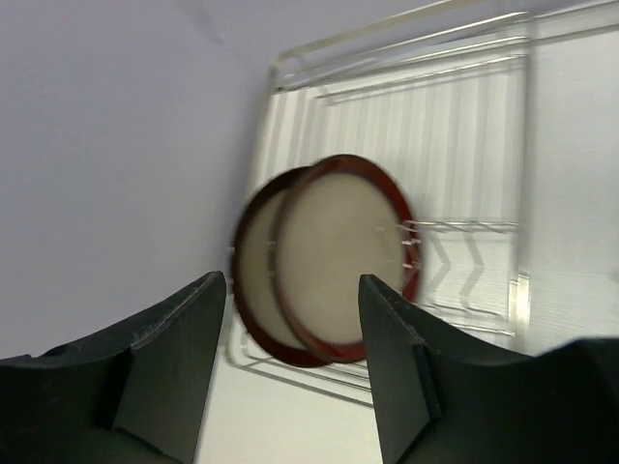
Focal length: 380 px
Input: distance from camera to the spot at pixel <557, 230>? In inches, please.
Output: 14.8
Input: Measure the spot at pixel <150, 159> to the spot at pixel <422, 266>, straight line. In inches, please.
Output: 15.3
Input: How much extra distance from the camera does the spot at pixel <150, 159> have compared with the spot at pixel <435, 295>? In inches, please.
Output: 4.0
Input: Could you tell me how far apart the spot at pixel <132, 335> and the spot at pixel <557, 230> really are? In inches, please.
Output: 16.2
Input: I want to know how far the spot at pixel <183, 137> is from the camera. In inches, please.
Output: 22.4
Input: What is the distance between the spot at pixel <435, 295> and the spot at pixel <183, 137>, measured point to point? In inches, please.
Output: 16.5
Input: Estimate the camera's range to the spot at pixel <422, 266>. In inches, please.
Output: 17.3
